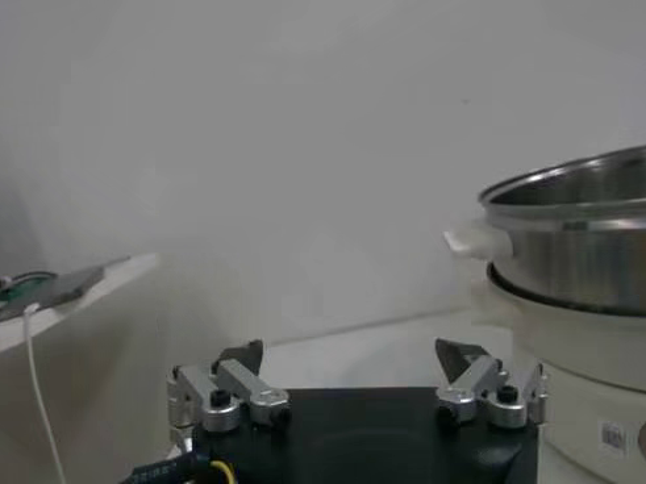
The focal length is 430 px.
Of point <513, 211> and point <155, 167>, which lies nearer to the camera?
point <513, 211>
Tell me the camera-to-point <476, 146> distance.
0.664 metres
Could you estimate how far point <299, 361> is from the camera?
0.671 metres
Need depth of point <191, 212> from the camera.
0.739 metres
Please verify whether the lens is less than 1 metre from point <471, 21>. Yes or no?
yes
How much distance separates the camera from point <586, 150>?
0.647 metres
